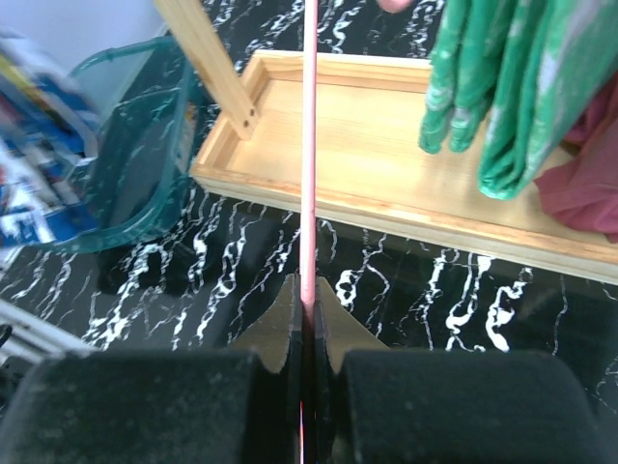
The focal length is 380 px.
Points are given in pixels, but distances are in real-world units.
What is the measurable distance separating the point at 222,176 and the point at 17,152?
22.4 centimetres

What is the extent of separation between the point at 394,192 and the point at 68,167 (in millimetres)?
368

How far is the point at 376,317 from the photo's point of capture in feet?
1.417

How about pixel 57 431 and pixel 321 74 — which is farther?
pixel 321 74

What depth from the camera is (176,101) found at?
672 mm

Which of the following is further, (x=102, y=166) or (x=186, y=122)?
(x=102, y=166)

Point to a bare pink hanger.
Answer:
(309, 145)

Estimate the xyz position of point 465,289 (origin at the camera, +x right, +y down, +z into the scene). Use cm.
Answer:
(17.1, 5.9, 42.0)

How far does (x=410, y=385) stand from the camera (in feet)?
0.104

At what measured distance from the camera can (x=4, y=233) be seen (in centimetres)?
38.7

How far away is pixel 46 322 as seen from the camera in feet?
1.782

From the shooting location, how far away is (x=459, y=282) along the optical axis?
0.425m

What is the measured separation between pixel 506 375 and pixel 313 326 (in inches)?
2.63

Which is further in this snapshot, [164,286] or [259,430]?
[164,286]

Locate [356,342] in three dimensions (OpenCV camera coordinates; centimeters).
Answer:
(1.0, 2.3, 8.2)

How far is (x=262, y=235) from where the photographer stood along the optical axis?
0.514 m

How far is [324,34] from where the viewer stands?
0.651m

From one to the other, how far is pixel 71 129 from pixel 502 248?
463mm
